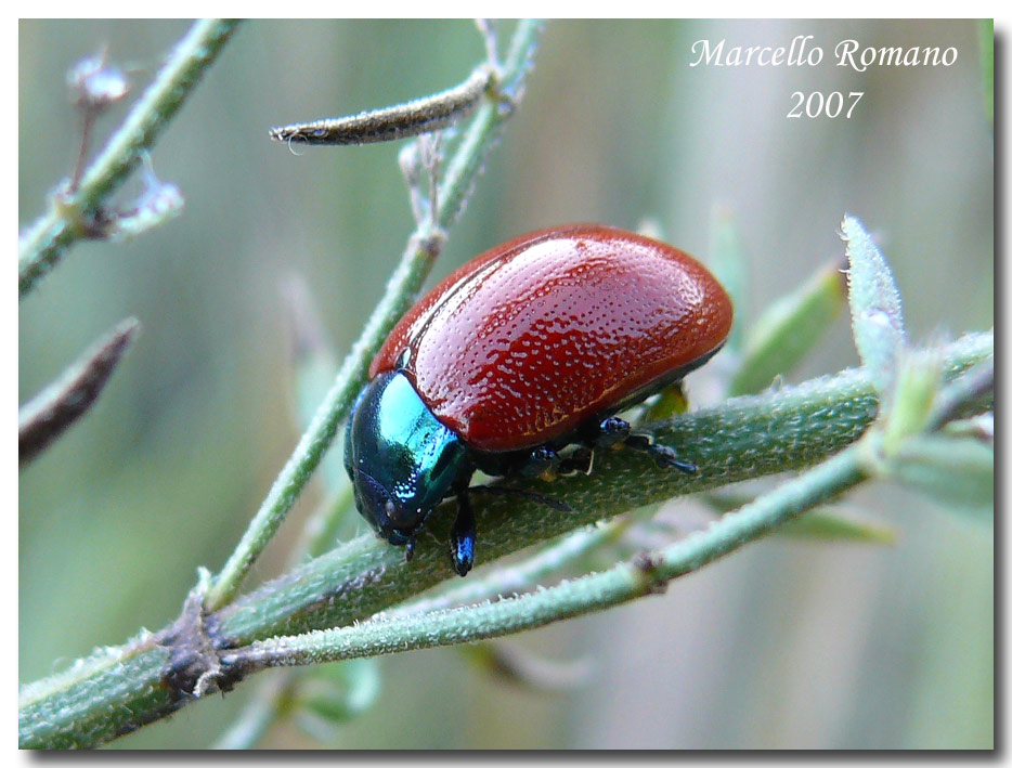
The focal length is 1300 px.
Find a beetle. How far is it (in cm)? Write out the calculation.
Position in the image: (527, 371)
Endpoints: (354, 481), (699, 263)
Span in pixels = √((699 − 354)² + (481 − 263)²) = 408 px
Real span ≈ 1.1 cm
Distance from the camera = focal length × real span ÷ span in pixels = 1300 × 1.1 ÷ 408 = 3.5 cm
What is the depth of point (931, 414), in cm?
2.3
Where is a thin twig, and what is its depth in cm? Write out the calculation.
Position in the image: (378, 324)
Endpoints: (209, 610), (539, 25)
Span in pixels = √((539 − 209)² + (610 − 25)²) = 672 px
Real span ≈ 1.6 cm
Distance from the camera = focal length × real span ÷ span in pixels = 1300 × 1.6 ÷ 672 = 3.1 cm
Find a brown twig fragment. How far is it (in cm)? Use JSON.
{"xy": [393, 117], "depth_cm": 2.9}
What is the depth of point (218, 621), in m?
0.030
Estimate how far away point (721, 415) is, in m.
0.031
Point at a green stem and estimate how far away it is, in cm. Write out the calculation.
Position in the image: (504, 531)
Endpoints: (18, 720), (989, 356)
Span in pixels = √((989 − 18)² + (720 − 356)²) = 1037 px
Real span ≈ 2.4 cm
Distance from the camera = focal length × real span ÷ span in pixels = 1300 × 2.4 ÷ 1037 = 3.0 cm
